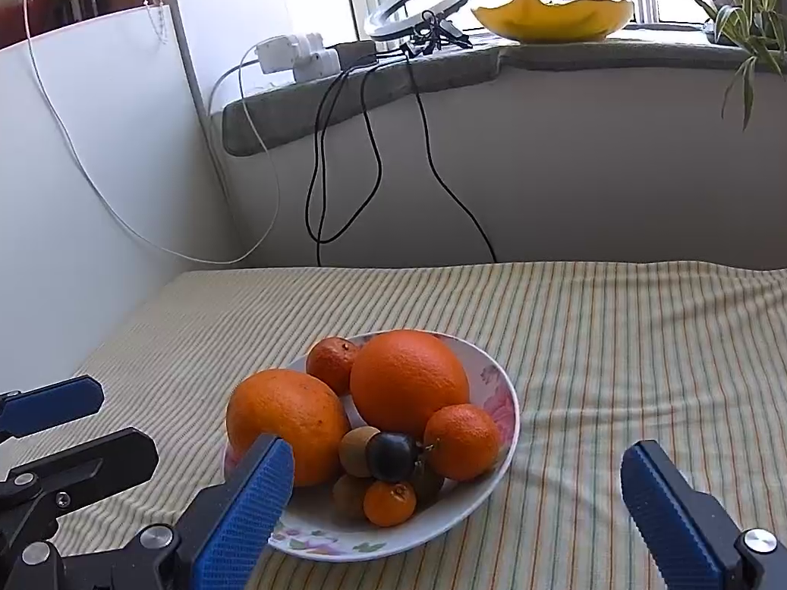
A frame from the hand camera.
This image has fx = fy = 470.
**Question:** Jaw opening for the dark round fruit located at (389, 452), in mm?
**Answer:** Close to 24mm.

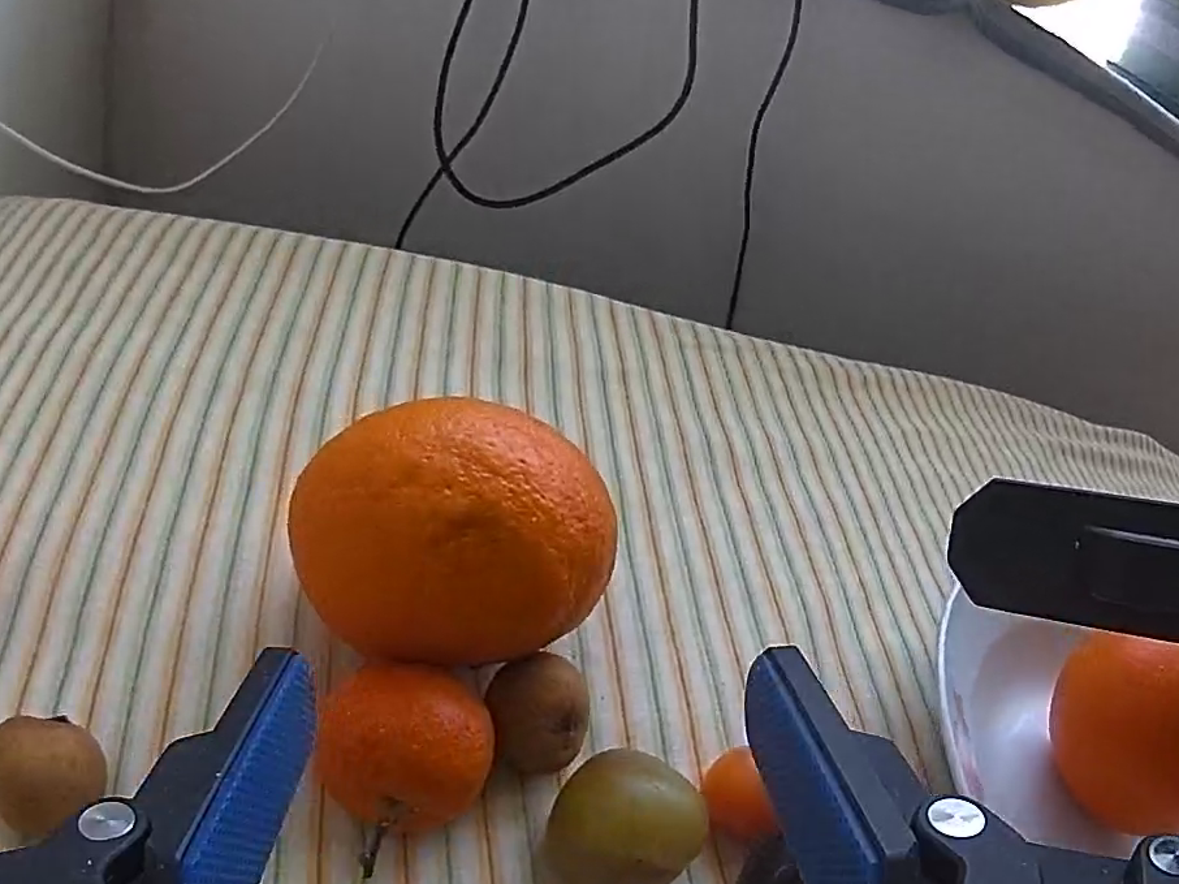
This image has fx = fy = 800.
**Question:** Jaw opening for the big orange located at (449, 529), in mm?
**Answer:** Close to 69mm.

